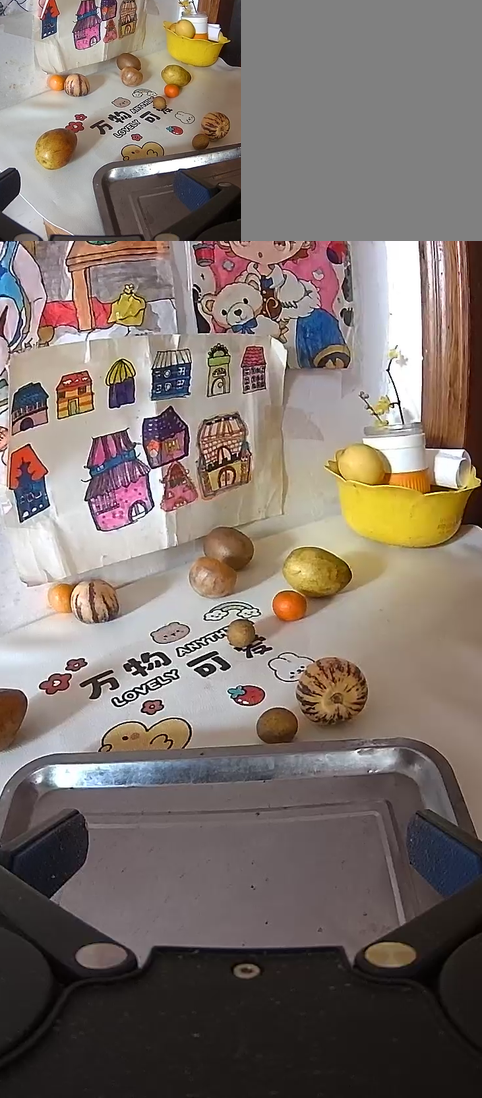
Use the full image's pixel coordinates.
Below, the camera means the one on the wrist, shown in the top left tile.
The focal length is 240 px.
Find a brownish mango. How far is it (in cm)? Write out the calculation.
Location: (56, 148)
Edges: (44, 168), (64, 128)
Size in pixels = sqrt((64 - 44)^2 + (168 - 128)^2) = 45 px
True size ≈ 6.2 cm
Depth = focal length * true size / size in pixels = 240 * 6.2 / 45 = 33.1 cm
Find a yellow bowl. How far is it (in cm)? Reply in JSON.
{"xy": [194, 48], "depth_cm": 62.7}
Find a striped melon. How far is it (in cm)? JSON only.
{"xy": [216, 126], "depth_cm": 37.7}
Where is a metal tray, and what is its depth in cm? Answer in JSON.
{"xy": [159, 166], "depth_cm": 32.2}
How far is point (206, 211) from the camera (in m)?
0.07
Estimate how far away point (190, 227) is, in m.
0.06
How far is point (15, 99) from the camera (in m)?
0.46
